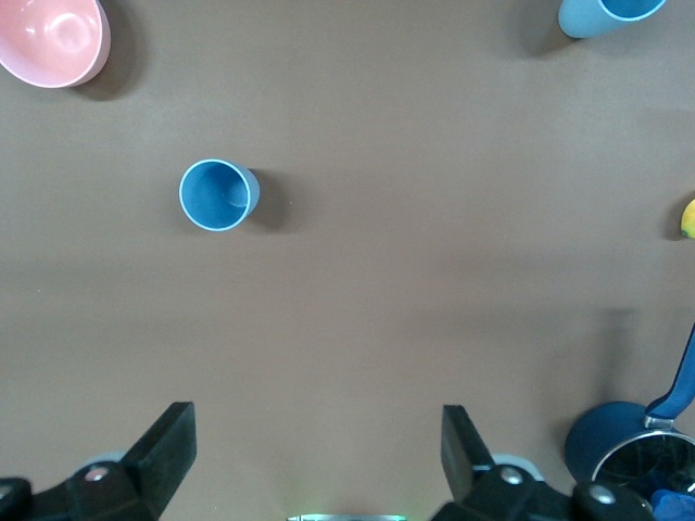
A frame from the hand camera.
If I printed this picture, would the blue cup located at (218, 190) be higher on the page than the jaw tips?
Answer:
Yes.
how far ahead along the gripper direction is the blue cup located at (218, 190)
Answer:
0.398 metres.
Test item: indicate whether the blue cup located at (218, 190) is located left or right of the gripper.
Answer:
Left.
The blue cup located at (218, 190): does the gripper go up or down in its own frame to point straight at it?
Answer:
Up.
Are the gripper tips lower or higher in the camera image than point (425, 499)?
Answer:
Higher.
